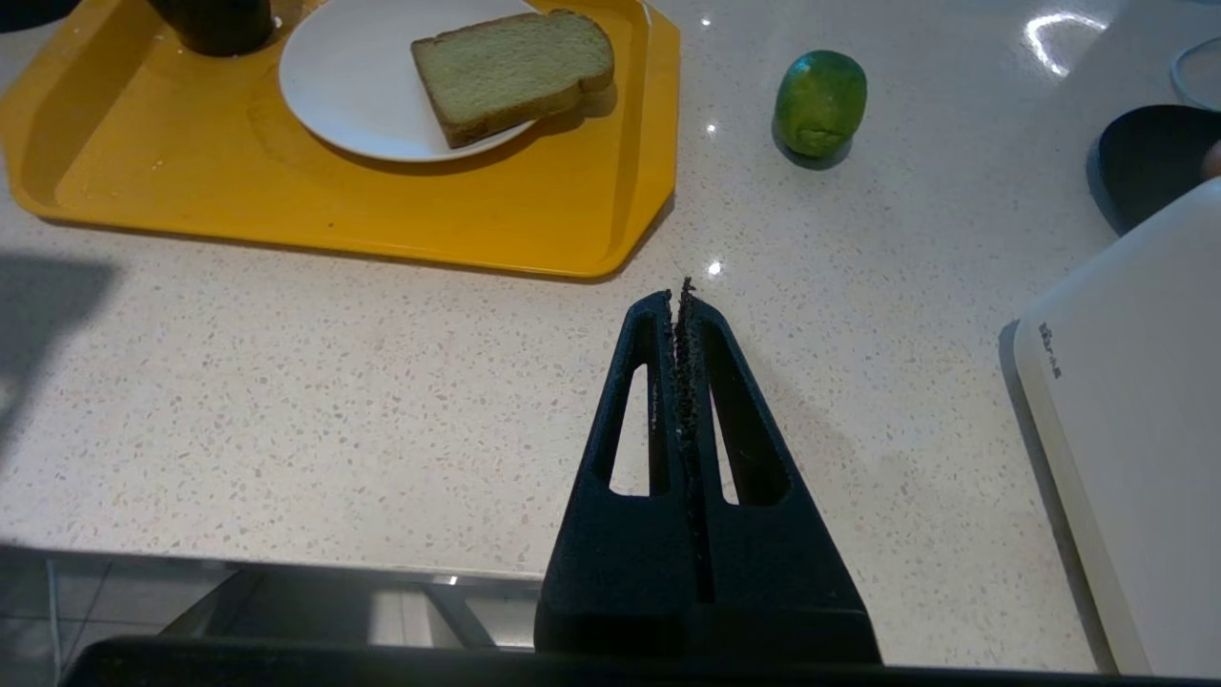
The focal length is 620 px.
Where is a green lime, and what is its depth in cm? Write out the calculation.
Position in the image: (820, 102)
Edge pixels: (806, 158), (835, 52)
Apparent size = sqrt((835 - 806)**2 + (158 - 52)**2) = 110 px
Physical size ~ 7.3 cm
Distance from the camera = focal length * physical size / apparent size = 620 * 7.3 / 110 = 41.1 cm
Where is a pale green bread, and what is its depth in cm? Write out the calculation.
Position in the image: (512, 71)
Edge pixels: (427, 94), (613, 53)
Apparent size = sqrt((613 - 427)**2 + (94 - 53)**2) = 190 px
Physical size ~ 13.2 cm
Distance from the camera = focal length * physical size / apparent size = 620 * 13.2 / 190 = 43.1 cm
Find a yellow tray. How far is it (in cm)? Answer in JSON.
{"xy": [287, 204], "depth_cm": 39.4}
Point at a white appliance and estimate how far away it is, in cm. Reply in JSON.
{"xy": [1135, 421], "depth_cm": 28.9}
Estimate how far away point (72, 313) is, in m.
0.345
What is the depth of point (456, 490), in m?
0.318
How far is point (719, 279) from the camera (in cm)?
40.0
